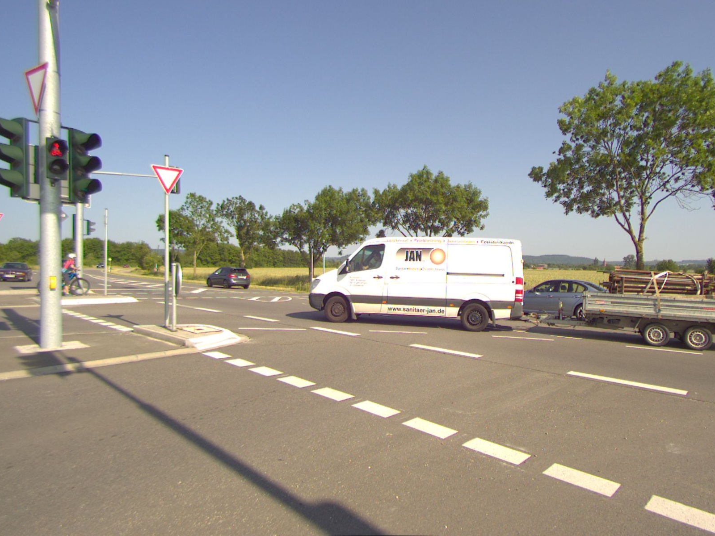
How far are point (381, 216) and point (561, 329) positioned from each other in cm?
2523

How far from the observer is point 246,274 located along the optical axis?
104ft

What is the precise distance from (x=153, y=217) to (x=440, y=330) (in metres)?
73.3

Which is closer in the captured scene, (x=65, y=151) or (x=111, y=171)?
(x=65, y=151)

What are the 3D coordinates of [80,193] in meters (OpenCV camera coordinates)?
(-4.58, -1.18, 7.64)

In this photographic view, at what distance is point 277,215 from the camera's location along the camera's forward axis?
4676 centimetres

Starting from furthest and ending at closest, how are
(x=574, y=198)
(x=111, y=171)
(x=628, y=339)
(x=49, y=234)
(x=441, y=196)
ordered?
(x=441, y=196)
(x=574, y=198)
(x=111, y=171)
(x=628, y=339)
(x=49, y=234)

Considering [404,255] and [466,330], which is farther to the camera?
[404,255]

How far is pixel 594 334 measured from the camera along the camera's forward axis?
1021cm

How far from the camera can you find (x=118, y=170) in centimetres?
2101

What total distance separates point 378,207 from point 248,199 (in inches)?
936

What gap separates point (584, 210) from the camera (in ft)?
89.8

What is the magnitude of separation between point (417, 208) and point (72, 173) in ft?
83.0

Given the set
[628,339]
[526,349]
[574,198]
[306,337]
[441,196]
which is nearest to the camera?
[526,349]

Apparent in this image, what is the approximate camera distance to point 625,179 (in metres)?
26.7

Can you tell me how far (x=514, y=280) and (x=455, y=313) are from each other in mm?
1654

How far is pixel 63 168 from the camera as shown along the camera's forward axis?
7.30m

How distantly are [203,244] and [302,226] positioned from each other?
30902mm

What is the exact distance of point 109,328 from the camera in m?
9.30

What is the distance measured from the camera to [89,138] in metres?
7.56

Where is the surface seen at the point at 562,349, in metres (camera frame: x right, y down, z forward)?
(3.92, 1.48, 8.14)

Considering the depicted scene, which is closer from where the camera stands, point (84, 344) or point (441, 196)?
point (84, 344)

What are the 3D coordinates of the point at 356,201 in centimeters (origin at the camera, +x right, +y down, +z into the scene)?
(-2, -617, 4288)
